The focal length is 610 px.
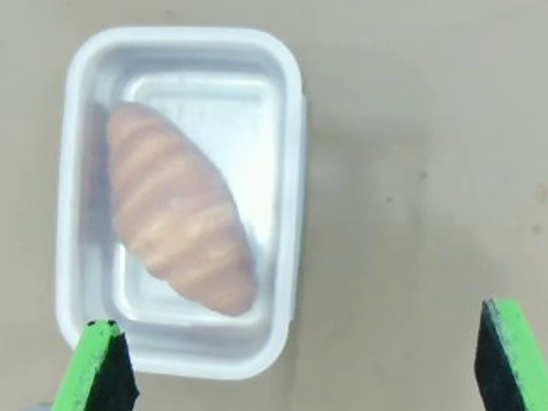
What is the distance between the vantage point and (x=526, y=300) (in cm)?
37.7

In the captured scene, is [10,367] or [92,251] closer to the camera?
[92,251]

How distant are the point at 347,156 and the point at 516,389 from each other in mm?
289

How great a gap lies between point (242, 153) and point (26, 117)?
15.4cm

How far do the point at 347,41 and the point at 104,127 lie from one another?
0.165 metres

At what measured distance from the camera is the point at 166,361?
35.8cm

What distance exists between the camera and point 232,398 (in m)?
0.395

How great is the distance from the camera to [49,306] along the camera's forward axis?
402mm

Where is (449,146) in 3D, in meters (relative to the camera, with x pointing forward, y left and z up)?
(0.377, -0.111, 0.037)

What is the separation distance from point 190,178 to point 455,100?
0.173 m

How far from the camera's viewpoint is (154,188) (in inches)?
13.82

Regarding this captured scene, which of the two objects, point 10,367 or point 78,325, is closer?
point 78,325

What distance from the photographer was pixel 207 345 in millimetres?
384

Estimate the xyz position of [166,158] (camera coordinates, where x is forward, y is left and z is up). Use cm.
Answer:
(35.7, 6.3, 2.8)

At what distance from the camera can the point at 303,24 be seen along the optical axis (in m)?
0.380

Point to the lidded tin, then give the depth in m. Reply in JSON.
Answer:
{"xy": [183, 198], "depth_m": 0.351}

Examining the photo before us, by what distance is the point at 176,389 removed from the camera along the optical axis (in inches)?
15.66
